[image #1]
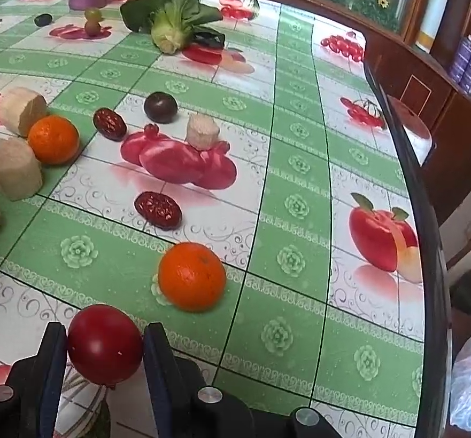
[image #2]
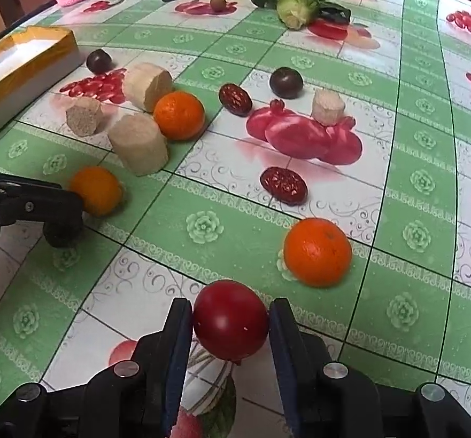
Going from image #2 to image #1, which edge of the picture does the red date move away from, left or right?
right

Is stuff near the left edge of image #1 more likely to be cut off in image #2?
no

